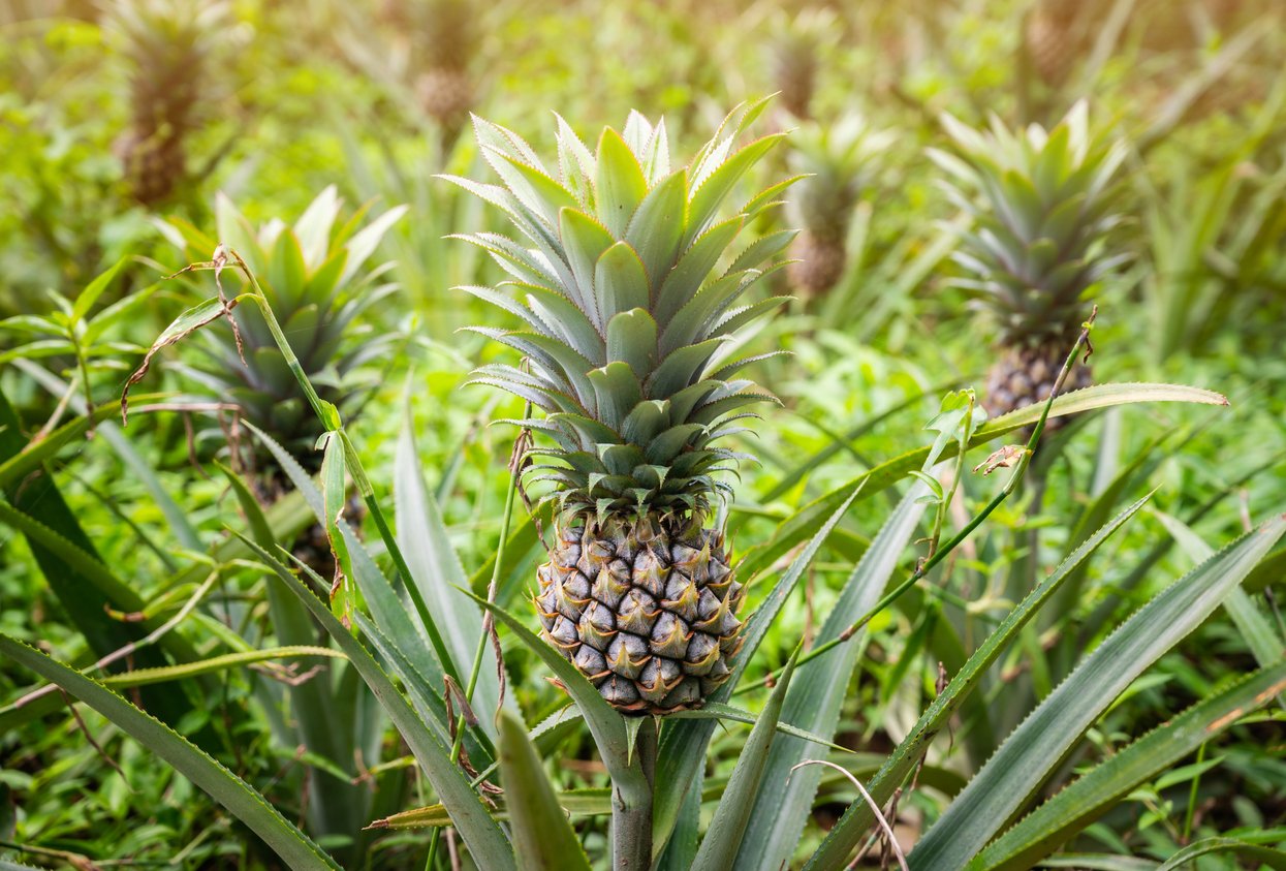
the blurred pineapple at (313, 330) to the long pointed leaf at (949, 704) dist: 52 centimetres
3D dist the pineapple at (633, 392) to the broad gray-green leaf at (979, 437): 19 centimetres
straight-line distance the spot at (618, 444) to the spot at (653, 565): 6 centimetres
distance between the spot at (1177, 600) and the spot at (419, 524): 46 centimetres
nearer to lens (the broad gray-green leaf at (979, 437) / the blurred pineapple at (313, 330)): the broad gray-green leaf
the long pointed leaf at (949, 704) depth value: 50 centimetres
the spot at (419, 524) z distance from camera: 67 centimetres
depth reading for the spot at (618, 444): 51 centimetres
